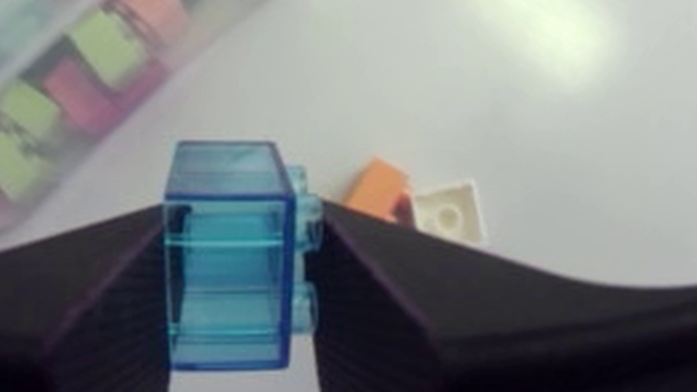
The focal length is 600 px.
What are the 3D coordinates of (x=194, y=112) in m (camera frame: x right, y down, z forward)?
(-0.079, -0.042, 0.299)

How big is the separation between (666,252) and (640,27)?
13.1 centimetres

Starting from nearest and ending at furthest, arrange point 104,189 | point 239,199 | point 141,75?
1. point 239,199
2. point 141,75
3. point 104,189

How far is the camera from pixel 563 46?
316 mm

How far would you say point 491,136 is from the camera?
1.012ft

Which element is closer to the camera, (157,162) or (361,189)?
(361,189)

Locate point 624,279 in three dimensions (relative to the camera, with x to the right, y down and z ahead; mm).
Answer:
(151, 52, 306)

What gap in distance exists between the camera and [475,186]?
302 mm

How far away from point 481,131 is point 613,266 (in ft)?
0.350

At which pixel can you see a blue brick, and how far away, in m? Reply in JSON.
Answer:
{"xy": [231, 245], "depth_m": 0.088}

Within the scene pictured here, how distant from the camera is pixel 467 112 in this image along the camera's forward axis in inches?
12.15

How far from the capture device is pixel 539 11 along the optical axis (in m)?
0.317

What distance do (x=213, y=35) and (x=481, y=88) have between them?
14.3 cm

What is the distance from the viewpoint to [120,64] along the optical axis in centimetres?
22.7

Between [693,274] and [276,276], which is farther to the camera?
[693,274]

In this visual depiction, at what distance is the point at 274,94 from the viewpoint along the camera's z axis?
30.3 cm

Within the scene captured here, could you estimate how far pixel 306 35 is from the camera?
1.006 feet
